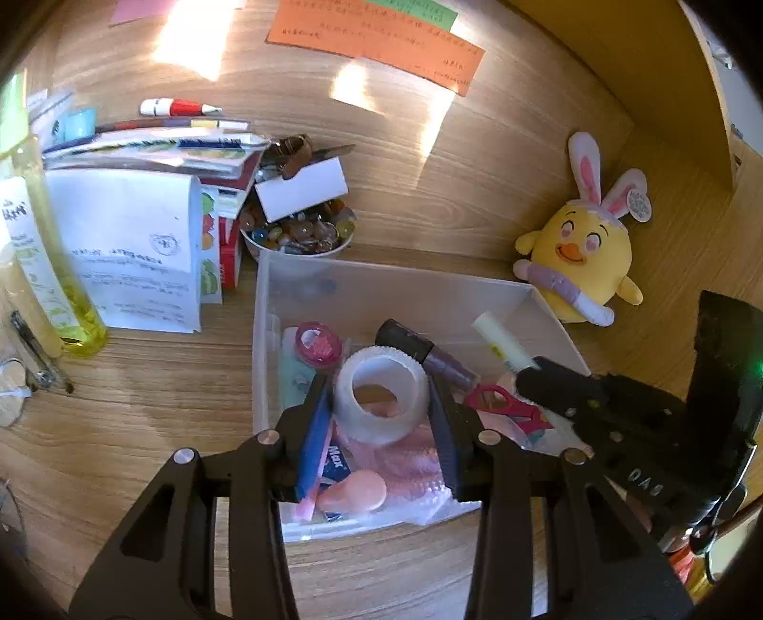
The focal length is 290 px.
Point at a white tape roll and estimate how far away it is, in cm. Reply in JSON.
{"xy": [385, 366], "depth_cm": 12.6}
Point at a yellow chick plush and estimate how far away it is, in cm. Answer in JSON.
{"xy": [578, 263], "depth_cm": 31.7}
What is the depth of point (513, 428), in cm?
13.7
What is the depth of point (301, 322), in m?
0.226
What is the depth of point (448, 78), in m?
0.227
